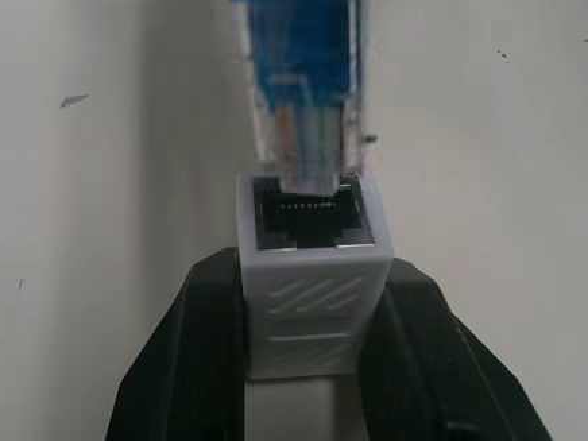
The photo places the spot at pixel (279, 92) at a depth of 2.5 in.
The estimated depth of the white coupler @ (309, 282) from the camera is 2.9 in.
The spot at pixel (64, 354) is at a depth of 3.7 in.
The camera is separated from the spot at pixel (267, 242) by 2.9 in.
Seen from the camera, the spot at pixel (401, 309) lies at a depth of 3.0 in.
